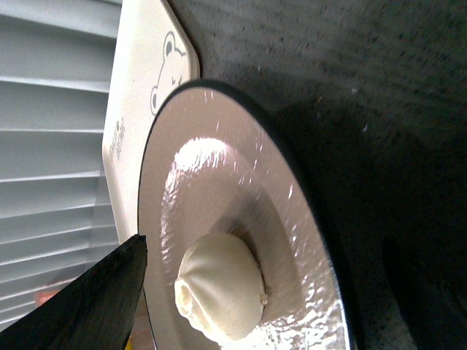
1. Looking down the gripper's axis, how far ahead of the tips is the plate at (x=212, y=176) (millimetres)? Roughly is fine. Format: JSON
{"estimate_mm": 88}
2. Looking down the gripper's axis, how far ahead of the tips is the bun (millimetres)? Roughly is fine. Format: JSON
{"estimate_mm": 18}
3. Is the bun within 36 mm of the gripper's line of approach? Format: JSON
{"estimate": false}
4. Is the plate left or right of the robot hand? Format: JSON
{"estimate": "left"}
